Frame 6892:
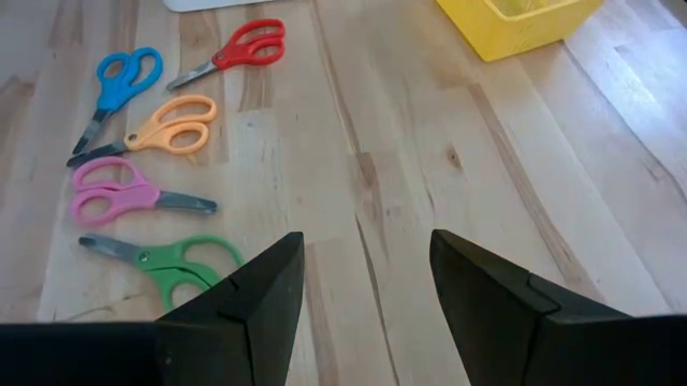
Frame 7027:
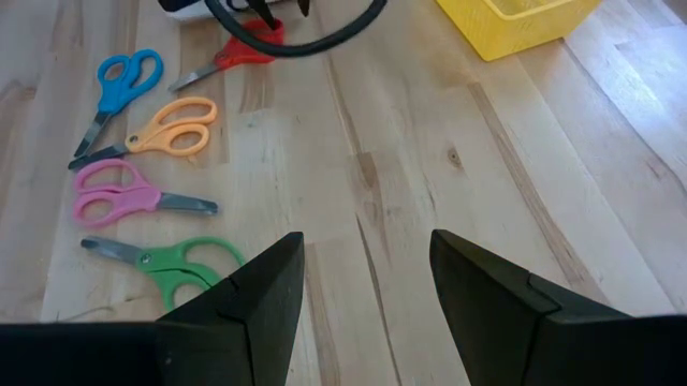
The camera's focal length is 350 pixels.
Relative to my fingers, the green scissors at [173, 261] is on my left.
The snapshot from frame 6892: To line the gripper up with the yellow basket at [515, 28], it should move 0.126m right and 0.079m up.
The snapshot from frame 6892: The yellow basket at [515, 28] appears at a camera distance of 0.272m.
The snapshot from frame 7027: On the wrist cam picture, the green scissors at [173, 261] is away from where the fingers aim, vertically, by 0.073m down.
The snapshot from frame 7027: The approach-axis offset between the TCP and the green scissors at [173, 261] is 0.109m.
